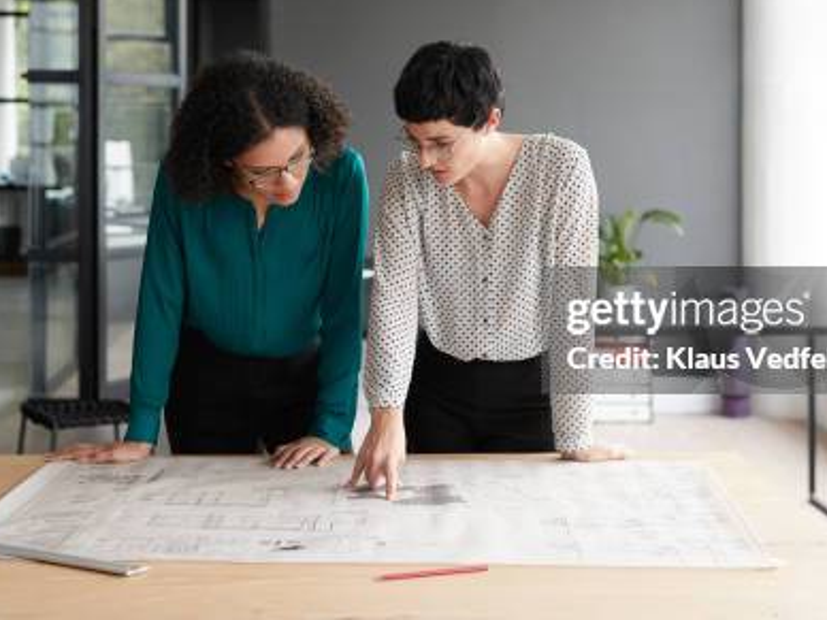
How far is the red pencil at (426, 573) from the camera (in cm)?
178.8
